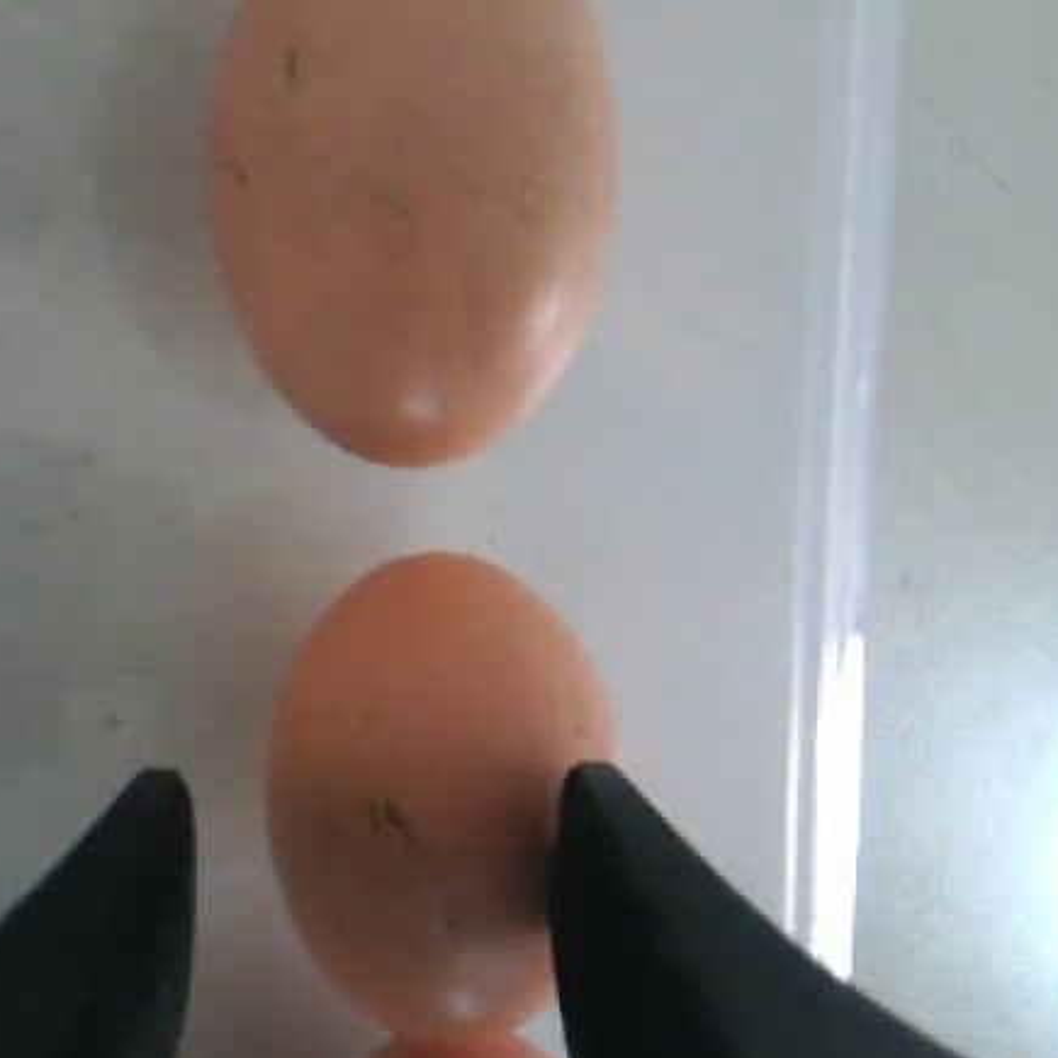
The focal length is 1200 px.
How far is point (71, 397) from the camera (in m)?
0.138
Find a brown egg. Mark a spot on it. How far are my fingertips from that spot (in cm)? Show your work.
Where the fingertips would meet: at (380, 852), depth ~ 12.0 cm
Brown egg: at (441, 706), depth ~ 11.8 cm
Forward = object depth - fingertip depth = 11.8 - 12.0 = -0.2 cm
Right of the fingertips ~ 0.6 cm
Down from the fingertips ~ -1.5 cm
Distance = sqrt(forward**2 + right**2 + down**2) = sqrt((-0.2)**2 + 0.6**2 + (-1.5)**2) = 1.6 cm
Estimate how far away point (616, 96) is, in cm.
16.1
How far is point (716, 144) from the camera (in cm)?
17.0
